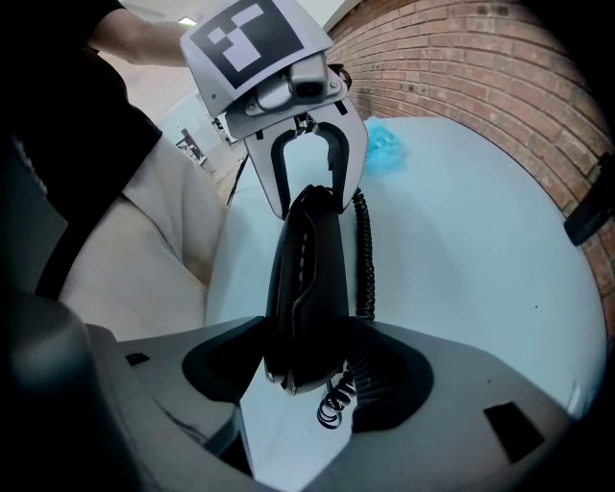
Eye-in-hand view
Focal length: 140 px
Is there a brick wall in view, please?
Yes, there is a brick wall in view.

Guess how far the handset at (305, 280) is from the lens. Use centimetres.
9.4 cm.

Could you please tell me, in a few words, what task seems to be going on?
Handling a black corded object with grippers

Depth of pixel (368, 290) from the viewer, in centimetres?
13.0 cm.

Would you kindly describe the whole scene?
Two grippers hold a black object above a pale table, with a coiled black cord beside it. A crumpled translucent blue item lies farther back on the table, near a brick wall. A person in a dark top and light trousers is on the left.

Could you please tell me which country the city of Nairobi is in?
Nairobi is in Kenya.

